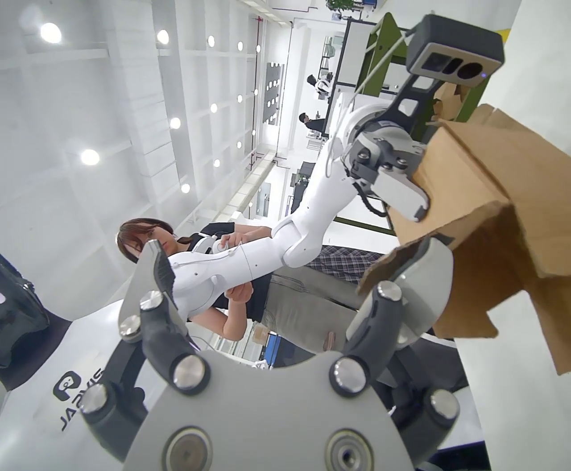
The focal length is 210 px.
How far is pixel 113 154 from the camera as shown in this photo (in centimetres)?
341.9

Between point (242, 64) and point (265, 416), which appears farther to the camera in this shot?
point (242, 64)

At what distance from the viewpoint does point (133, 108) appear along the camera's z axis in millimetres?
3431

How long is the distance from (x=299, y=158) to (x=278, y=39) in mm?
2911

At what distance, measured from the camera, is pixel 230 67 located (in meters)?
4.983

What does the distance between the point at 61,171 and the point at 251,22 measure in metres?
5.480

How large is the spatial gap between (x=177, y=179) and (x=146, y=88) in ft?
5.599

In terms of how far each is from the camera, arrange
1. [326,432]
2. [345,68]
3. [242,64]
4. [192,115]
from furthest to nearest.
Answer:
[242,64] → [192,115] → [345,68] → [326,432]

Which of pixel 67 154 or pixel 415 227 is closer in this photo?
pixel 415 227

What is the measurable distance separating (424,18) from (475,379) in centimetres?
42.1

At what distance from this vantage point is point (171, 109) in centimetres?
419.1

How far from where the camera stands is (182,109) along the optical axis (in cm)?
412.2

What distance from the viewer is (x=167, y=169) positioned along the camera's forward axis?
13.844 feet

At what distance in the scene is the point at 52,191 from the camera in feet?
9.141

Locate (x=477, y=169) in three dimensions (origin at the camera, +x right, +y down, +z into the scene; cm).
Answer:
(10.4, -2.8, 10.7)

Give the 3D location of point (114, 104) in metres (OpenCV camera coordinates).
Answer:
(-2.719, -1.906, 3.272)

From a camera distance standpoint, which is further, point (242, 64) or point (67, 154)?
point (242, 64)

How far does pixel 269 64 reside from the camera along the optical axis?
5.427 metres

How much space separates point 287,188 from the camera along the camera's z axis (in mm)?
6158

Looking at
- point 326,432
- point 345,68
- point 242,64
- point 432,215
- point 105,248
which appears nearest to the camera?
point 326,432

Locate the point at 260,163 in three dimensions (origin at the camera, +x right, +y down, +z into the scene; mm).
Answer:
(-646, -1783, 6418)

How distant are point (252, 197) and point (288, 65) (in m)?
3.479

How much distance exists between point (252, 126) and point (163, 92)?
2725 mm
